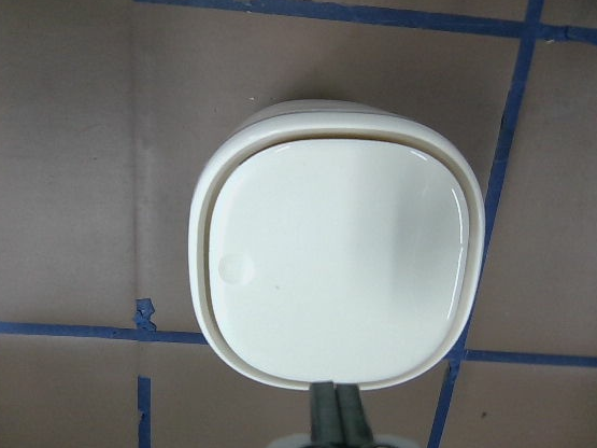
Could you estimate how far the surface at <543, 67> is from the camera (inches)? Around 12.9 in
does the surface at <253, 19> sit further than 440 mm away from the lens No
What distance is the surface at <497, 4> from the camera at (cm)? Around 31.6 cm
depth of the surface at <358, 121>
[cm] Around 20.3 cm
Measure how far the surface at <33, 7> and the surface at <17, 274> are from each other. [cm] Around 18.3 cm
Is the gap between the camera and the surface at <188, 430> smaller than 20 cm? No
